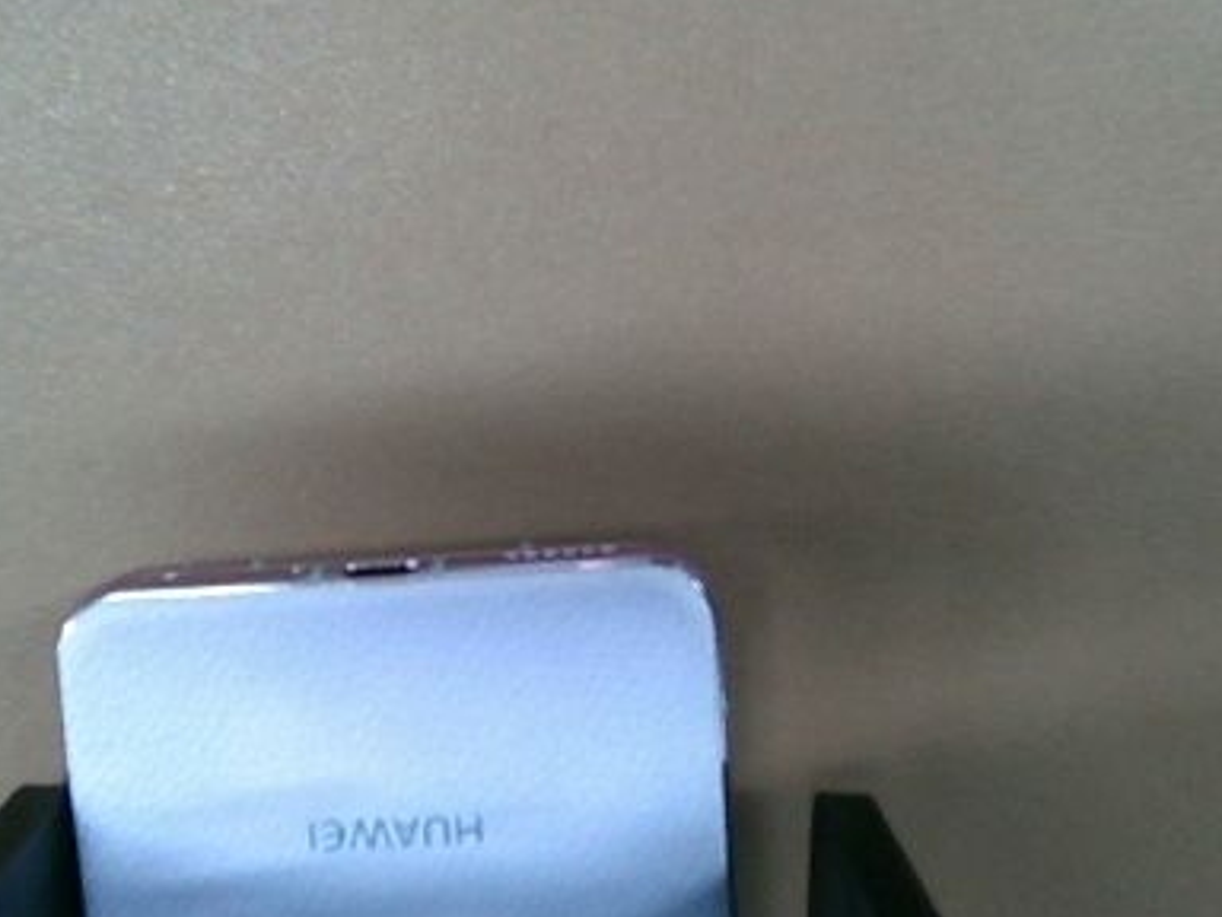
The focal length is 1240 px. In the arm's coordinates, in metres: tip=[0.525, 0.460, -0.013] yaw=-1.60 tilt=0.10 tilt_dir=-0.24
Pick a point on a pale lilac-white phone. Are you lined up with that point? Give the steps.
Pale lilac-white phone: at (399, 816)
Where the gripper would land: (461, 822)
Error right in the image ≈ -0.005 m
Error up in the image ≈ 0.013 m
Image right, in the arm's axes = (cos(yaw), sin(yaw)) = (cos(-1.60), sin(-1.60)) = (-0.029, -1.000)
Image up, in the arm's axes = (-sin(yaw), cos(yaw)) = (1.000, -0.029)
Move = error right · image right + error up · image up = -0.005 · (-0.029, -1.000) + 0.013 · (1.000, -0.029) = (0.013, 0.005) m
Goal = tip + move = (0.525, 0.460) + (0.013, 0.005) = (0.538, 0.465) m
Length of the move = √(0.013² + 0.005²) = 0.014 m
Lined up (within 0.02 m)? 0.014 < 0.02, so yes
